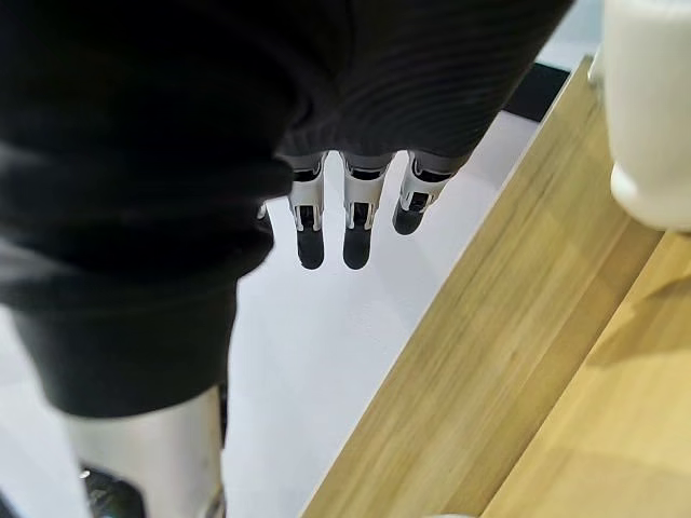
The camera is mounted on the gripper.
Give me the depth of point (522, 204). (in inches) Close to 7.4 inches.
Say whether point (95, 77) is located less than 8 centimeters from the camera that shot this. yes
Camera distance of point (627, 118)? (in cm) 11.1 centimeters.
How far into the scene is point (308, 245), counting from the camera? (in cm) About 15.2 centimeters.
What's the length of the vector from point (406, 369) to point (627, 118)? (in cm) About 15.6 centimeters.
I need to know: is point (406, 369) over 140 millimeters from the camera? yes
